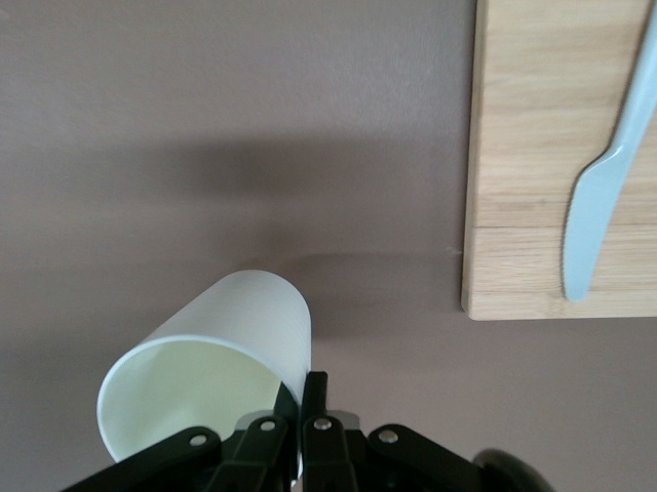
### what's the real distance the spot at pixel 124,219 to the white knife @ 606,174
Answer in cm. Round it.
around 26 centimeters

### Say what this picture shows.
A black gripper holds the rim of a white cup above a plain surface, with a pale blue knife on a wooden board nearby.

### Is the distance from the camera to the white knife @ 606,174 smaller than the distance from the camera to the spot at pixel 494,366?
yes

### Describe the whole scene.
A black gripper reaches in from the bottom edge and grasps a white, open-ended cup that is tilted over a plain greyish-brown surface. At the upper right, a light blue knife rests on a light wooden board. Soft shadows fall across the surface between the cup and the board.

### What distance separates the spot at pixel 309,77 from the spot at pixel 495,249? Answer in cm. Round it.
around 13 centimeters

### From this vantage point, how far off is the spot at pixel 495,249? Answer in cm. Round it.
around 21 centimeters

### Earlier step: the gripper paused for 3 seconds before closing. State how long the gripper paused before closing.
3 seconds

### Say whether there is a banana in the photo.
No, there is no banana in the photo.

